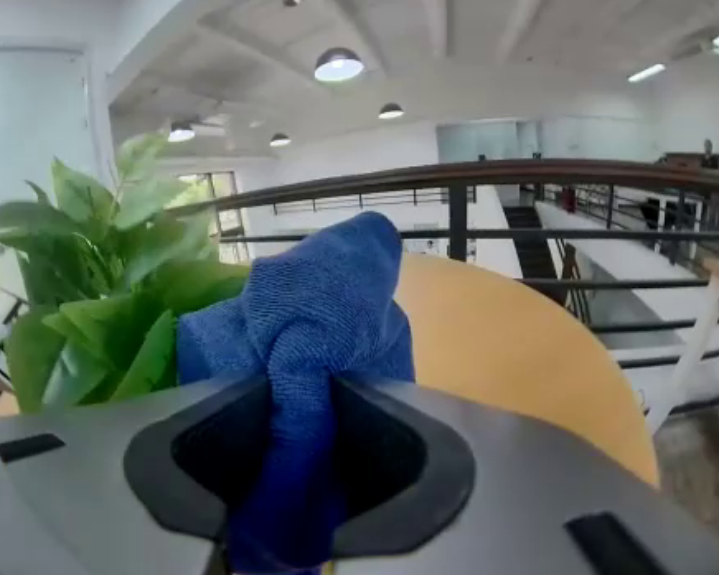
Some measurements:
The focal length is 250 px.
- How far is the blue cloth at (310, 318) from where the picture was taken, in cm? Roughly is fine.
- Roughly 10cm from the viewpoint.
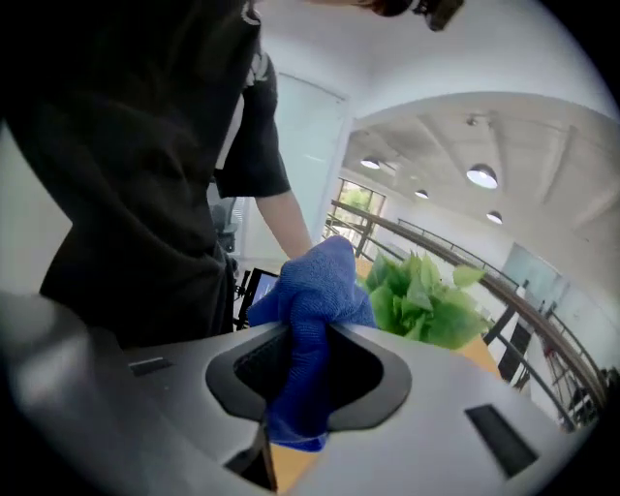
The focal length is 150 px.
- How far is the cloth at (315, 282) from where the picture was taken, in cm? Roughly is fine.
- Roughly 10cm from the viewpoint.
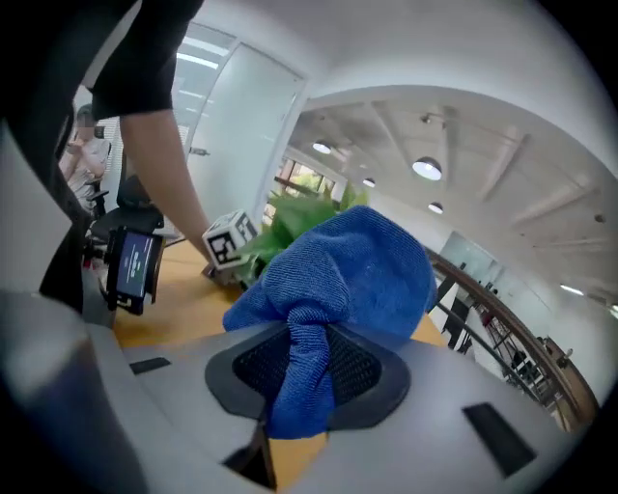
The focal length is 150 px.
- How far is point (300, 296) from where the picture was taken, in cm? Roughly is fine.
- Roughly 9cm from the viewpoint.
